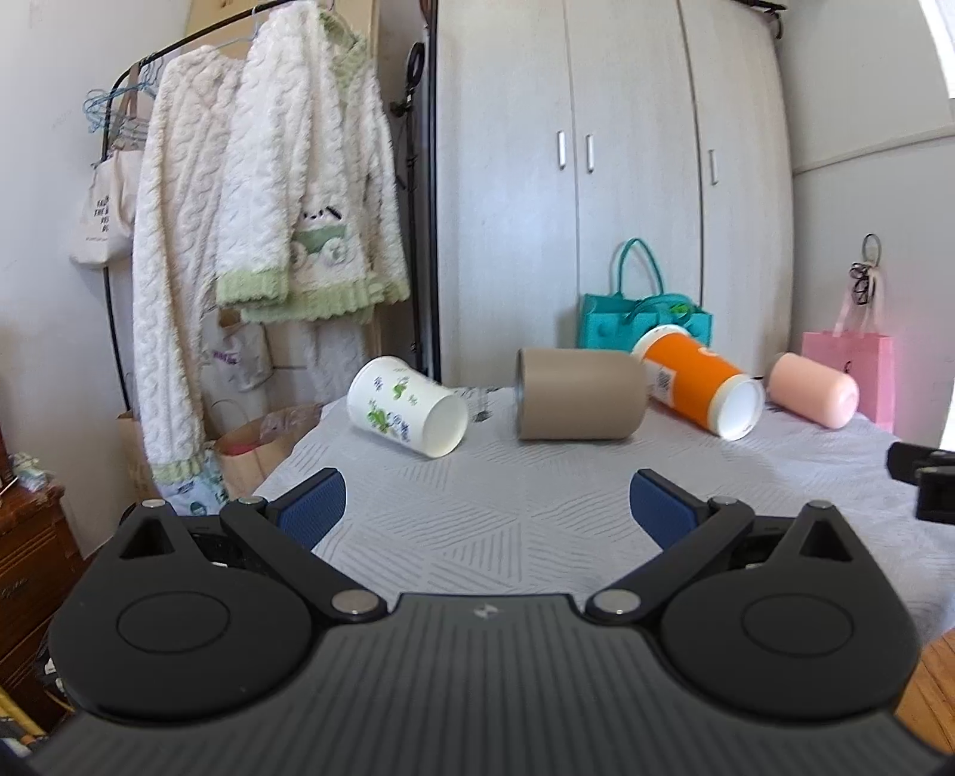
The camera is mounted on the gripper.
Need to know the nearer one: the white cup near [393, 400] or the teal handbag near [615, 322]. Answer in a sentence.
=> Comparing the white cup near [393, 400] with the teal handbag near [615, 322], the nearer to the camera is the white cup.
Work out how long the white cup near [393, 400] is. I need it in centimeters. Answer in a sentence.
=> At full length, the white cup near [393, 400] measures close to 10.0 centimeters.
Camera distance of the orange cup near [698, 384]? I need it in centimeters. Answer in a sentence.
=> Measured from the camera, the orange cup near [698, 384] is 37.0 centimeters away.
How far are the teal handbag near [615, 322] and the white cup near [393, 400] from each other? I need it in centimeters. Answer in a sentence.
=> As the crow flies, the teal handbag near [615, 322] to the white cup near [393, 400] is 66.0 centimeters.
How much jaw opening does the white cup near [393, 400] require? I need it in centimeters. Answer in a sentence.
=> For the white cup near [393, 400], the width is 5.6 centimeters.
Work out how far the pink cup near [810, 389] is from the camera's viewpoint. I need it in centimeters. Answer in a sentence.
=> The pink cup near [810, 389] is at a depth of 37.3 centimeters.
